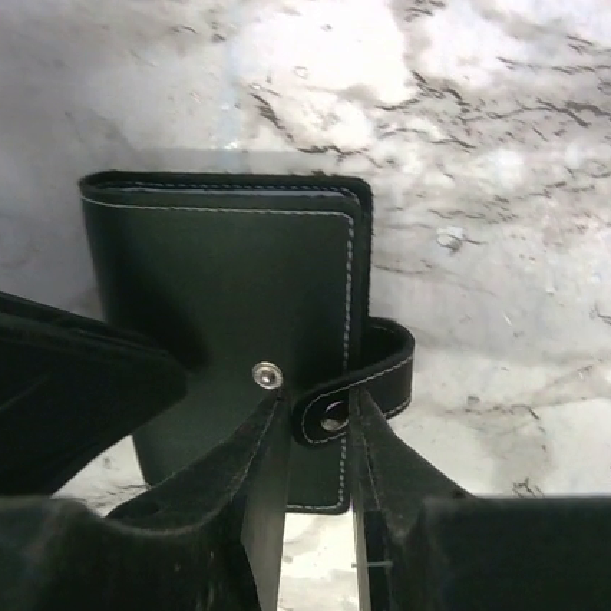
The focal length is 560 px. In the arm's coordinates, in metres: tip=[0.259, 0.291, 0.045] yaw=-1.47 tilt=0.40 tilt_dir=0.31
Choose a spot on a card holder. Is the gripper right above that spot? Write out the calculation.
Card holder: pixel (240, 270)
Spot straight below the gripper: (322, 404)
Error right in the image ≈ -0.021 m
Error up in the image ≈ 0.034 m
Image right, in the arm's axes = (cos(yaw), sin(yaw)) = (cos(-1.47), sin(-1.47)) = (0.101, -0.995)
Image up, in the arm's axes = (-sin(yaw), cos(yaw)) = (0.995, 0.101)
Move = error right × image right + error up × image up = -0.021 × (0.101, -0.995) + 0.034 × (0.995, 0.101) = (0.032, 0.024) m
New position = tip + move = (0.259, 0.291) + (0.032, 0.024) = (0.291, 0.315) m
Length of the move = √(0.032² + 0.024²) = 0.040 m
Lined up (within 0.02 m)? 0.040 ≥ 0.02, so no
